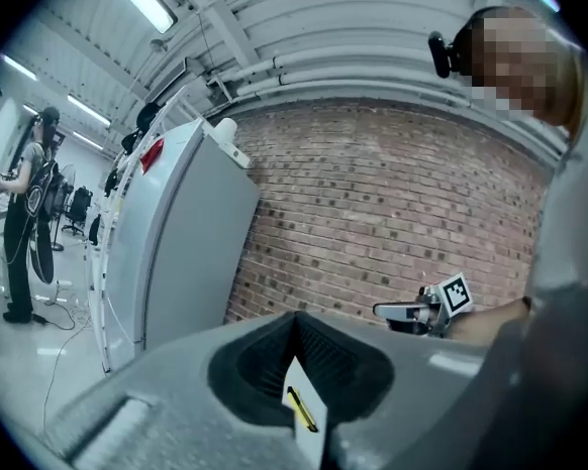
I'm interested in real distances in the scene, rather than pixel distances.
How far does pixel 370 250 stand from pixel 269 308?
2.107ft

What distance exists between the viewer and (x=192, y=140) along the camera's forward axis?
0.441 metres

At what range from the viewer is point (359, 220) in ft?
2.536

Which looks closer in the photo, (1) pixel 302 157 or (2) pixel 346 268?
(2) pixel 346 268

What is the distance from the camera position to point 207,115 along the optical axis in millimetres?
1459

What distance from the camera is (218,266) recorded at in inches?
28.52

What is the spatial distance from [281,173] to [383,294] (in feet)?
3.130

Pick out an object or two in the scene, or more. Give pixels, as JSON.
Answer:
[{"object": "knife", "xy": [301, 408]}]

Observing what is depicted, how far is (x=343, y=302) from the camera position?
705mm

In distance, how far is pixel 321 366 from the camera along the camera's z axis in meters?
0.067

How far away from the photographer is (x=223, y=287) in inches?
30.82

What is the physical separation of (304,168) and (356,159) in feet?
1.093

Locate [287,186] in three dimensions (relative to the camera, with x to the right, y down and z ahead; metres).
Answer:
(-0.043, -0.321, 0.970)

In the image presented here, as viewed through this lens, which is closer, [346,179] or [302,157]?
[346,179]

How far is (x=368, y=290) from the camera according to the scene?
0.678 m

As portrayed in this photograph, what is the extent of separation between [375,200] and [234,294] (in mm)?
1020

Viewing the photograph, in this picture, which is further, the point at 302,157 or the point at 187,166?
the point at 302,157

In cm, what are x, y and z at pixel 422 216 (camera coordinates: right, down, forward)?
(68.1, -10.5, 66.2)
